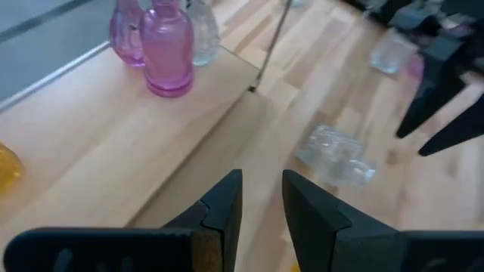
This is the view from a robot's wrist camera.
(1) If the photo were cut vertically halfway between the yellow vase at column 10, row 163 and the ribbed pink vase at column 165, row 26, would the ribbed pink vase at column 165, row 26 be on the right or left piece?
Options: right | left
Solution: right
(2) If you subtract the horizontal image position of the yellow vase at column 10, row 163 from that of the ribbed pink vase at column 165, row 26, measured from the left edge, is the result positive?
Options: no | yes
Solution: yes
